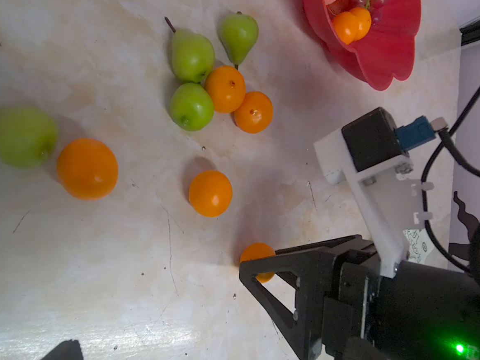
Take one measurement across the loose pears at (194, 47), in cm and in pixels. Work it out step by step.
Actual size ≈ 2.9 cm
Edges: (171, 51), (212, 45)
Size in the image = √((212 - 171)² + (51 - 45)²) = 41 px
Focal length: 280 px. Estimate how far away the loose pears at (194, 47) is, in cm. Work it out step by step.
Distance from the camera = focal length × actual size / size in the image = 280 × 2.9 / 41 = 19.8 cm
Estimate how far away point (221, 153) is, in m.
0.238
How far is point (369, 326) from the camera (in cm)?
15.0
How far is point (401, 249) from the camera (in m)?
0.167
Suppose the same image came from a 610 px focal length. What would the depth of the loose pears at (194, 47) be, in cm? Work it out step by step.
Distance from the camera = focal length × actual size / size in the image = 610 × 2.9 / 41 = 43.1 cm
